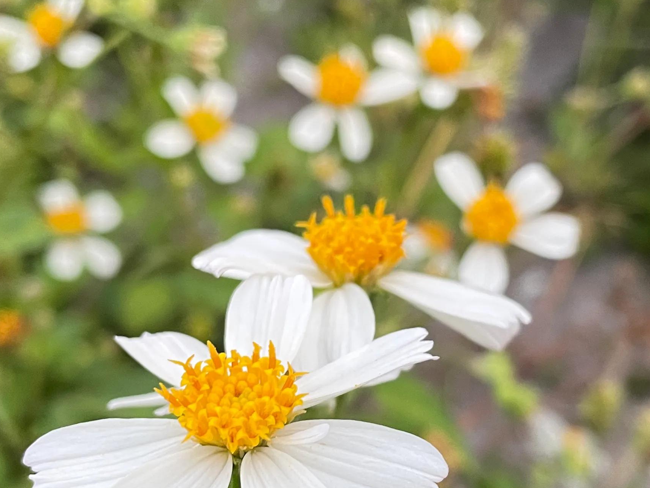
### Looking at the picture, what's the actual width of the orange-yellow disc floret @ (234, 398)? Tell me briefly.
Around 0.011 metres across.

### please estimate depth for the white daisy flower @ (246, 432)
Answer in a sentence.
I'd estimate 0.095 metres.

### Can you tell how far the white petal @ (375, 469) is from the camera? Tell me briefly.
Somewhere near 0.092 metres.

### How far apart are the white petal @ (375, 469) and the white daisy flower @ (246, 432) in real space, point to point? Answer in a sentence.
I get 0.012 metres.

